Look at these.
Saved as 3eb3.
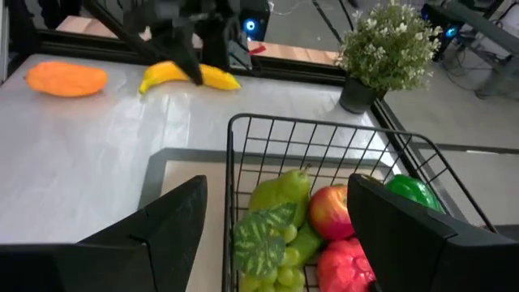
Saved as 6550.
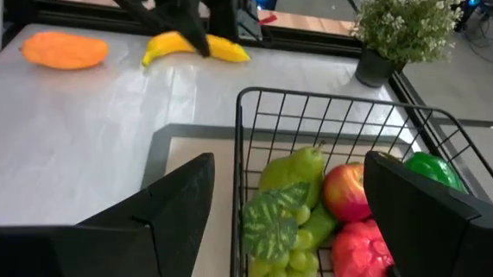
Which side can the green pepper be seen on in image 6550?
Right

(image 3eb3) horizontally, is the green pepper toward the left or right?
Right

